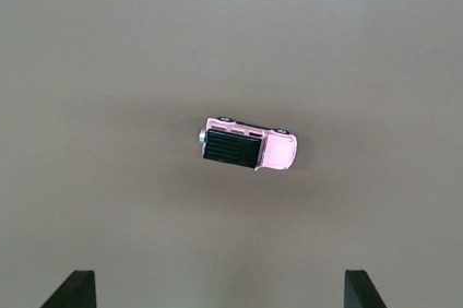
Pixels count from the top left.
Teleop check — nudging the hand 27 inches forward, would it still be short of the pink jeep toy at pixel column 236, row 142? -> No
